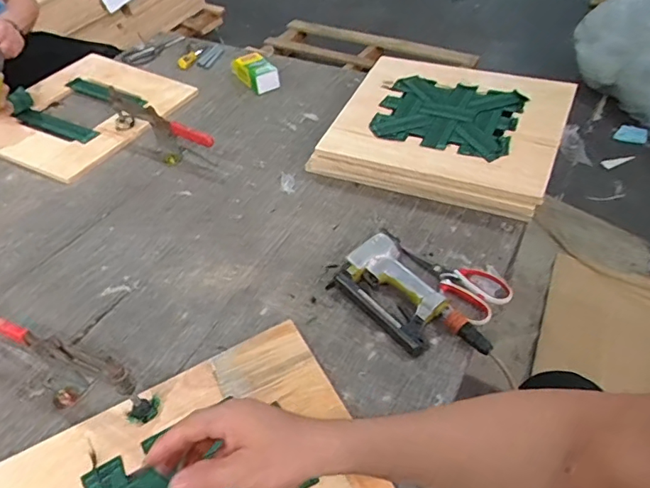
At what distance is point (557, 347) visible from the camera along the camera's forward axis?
1.312 metres

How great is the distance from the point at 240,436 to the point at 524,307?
1112 millimetres

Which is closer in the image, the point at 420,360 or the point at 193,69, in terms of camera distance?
the point at 420,360

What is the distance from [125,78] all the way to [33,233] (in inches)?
21.79

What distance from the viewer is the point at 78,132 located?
3.726ft

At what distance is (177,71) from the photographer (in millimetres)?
1351

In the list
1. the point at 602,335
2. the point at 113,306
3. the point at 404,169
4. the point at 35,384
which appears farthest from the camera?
the point at 602,335

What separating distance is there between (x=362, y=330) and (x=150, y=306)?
343 millimetres

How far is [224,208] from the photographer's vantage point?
3.145 feet

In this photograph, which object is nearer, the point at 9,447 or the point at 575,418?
the point at 575,418

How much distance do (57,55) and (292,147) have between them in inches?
37.05

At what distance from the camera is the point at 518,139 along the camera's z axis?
0.932 meters

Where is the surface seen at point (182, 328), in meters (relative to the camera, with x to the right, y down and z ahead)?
(-0.217, 0.128, 0.763)

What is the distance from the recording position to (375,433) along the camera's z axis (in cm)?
42.4

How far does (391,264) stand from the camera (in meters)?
0.789

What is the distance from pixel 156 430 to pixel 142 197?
0.506 m

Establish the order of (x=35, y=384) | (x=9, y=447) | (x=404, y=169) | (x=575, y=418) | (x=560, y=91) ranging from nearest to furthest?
(x=575, y=418), (x=9, y=447), (x=35, y=384), (x=404, y=169), (x=560, y=91)

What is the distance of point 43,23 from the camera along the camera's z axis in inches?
81.46

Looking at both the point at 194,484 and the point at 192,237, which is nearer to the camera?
the point at 194,484

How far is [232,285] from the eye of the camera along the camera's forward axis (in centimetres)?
82.5

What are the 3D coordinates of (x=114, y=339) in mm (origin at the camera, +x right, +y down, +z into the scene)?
(-317, 144, 756)

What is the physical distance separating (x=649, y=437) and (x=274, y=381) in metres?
0.434

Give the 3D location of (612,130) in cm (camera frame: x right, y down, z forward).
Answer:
(105.7, -41.6, 184.2)
